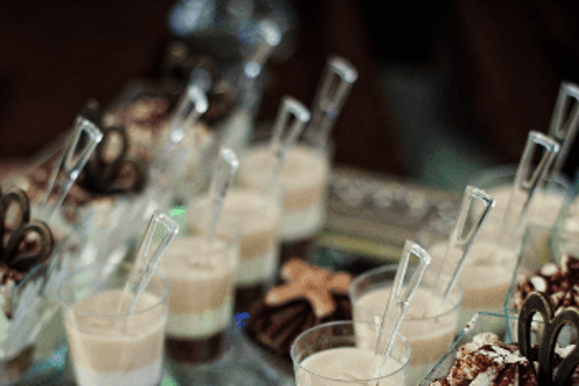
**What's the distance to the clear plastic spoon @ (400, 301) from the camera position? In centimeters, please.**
63.3 cm.

